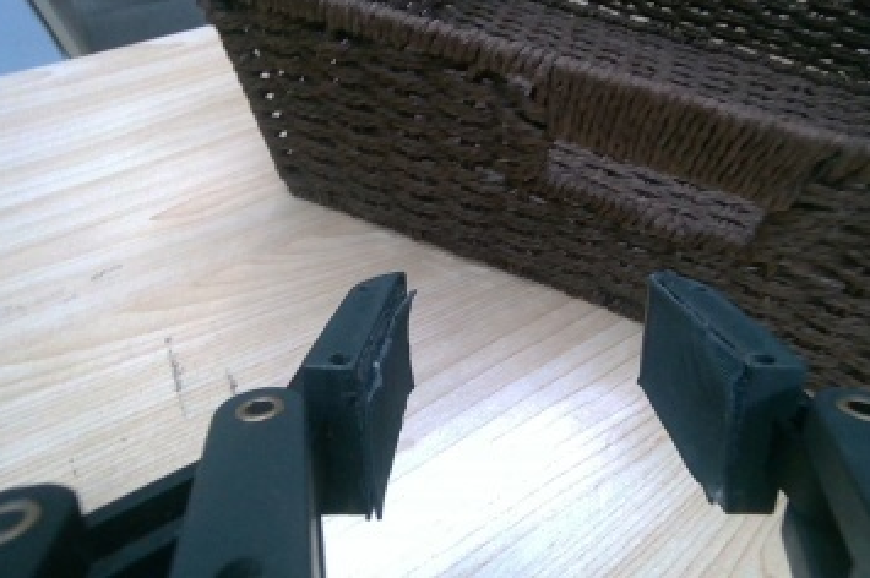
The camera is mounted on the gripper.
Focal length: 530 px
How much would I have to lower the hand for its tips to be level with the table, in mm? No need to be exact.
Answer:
117 millimeters
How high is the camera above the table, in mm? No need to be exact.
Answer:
214 millimeters
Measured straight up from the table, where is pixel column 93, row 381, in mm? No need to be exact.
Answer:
0 millimeters
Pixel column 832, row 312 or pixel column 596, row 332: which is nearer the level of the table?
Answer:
Pixel column 596, row 332
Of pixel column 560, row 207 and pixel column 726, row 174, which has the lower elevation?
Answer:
Pixel column 560, row 207
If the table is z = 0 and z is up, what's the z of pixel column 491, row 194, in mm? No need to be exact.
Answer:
48 millimeters
